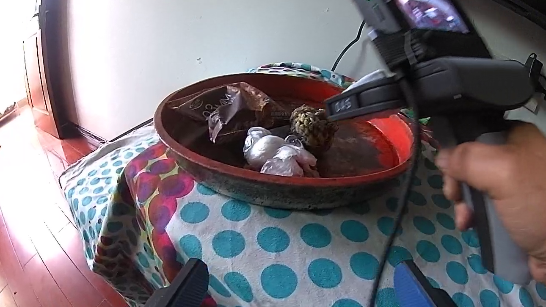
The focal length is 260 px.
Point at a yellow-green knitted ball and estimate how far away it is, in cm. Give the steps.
Location: (311, 128)
Opposite edges: (295, 108), (330, 146)
Size in pixels = sqrt((330 - 295)^2 + (146 - 108)^2) = 52 px
Actual size: about 5.5 cm
Distance from the camera = focal length * actual size / size in pixels = 260 * 5.5 / 52 = 27.5 cm
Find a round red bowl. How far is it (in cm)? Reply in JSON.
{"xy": [288, 187], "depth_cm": 18.8}
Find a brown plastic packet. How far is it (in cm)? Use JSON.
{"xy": [224, 106], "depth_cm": 26.4}
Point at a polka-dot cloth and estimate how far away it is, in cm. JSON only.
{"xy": [288, 276], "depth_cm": 16.7}
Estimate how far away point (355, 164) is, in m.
0.293
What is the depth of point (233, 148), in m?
0.258
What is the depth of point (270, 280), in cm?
16.4
